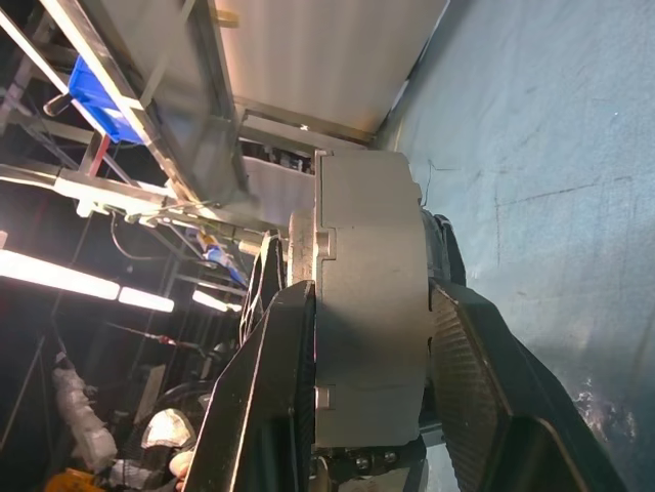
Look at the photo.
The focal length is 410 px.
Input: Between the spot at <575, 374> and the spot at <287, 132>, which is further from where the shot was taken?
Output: Farther: the spot at <287, 132>
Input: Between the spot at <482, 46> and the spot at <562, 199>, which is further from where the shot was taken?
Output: Farther: the spot at <482, 46>
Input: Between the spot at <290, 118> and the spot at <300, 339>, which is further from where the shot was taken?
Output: Farther: the spot at <290, 118>
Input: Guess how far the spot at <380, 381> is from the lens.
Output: Estimated at 3.6 inches.
